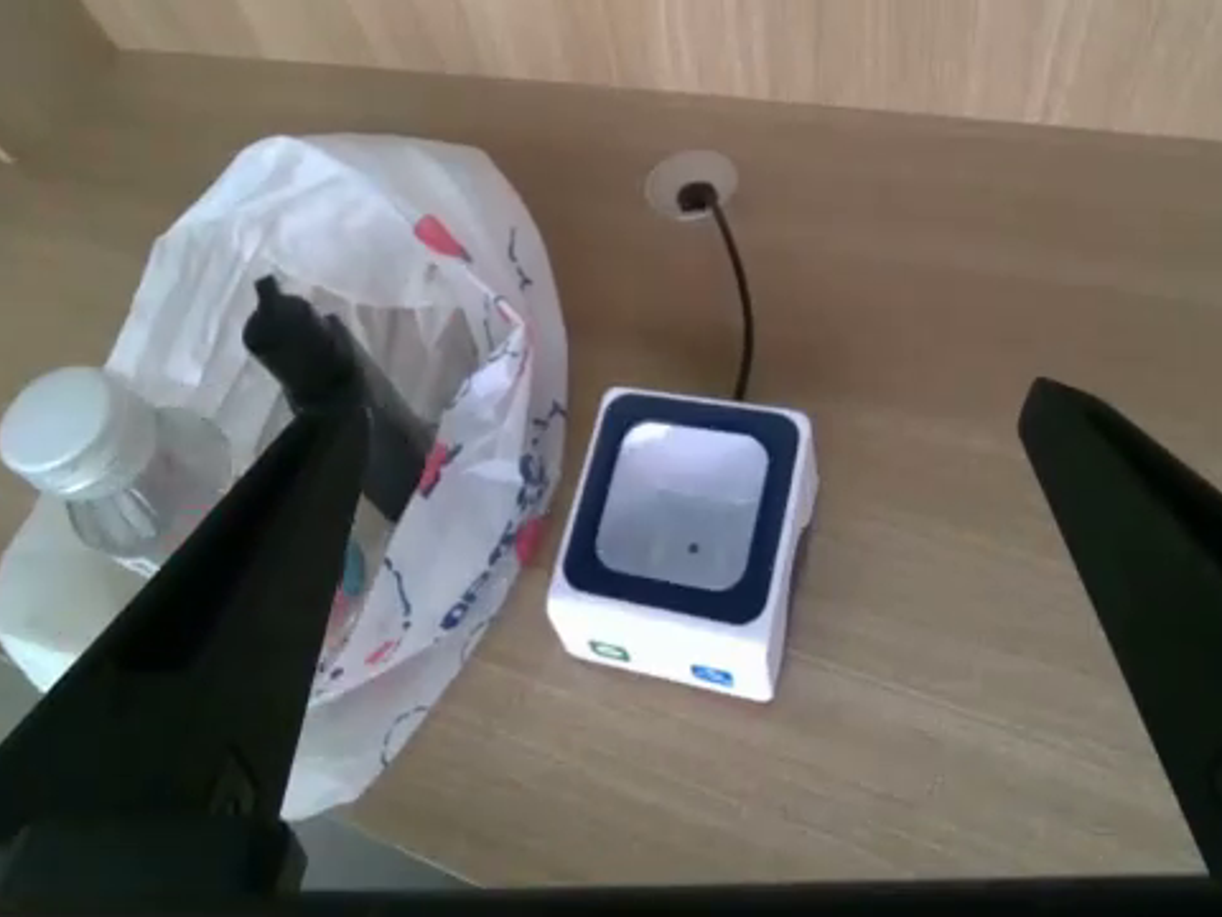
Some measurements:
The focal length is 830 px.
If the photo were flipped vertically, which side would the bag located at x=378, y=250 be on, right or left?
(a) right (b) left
(b)
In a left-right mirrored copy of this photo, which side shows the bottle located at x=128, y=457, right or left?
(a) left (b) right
(b)
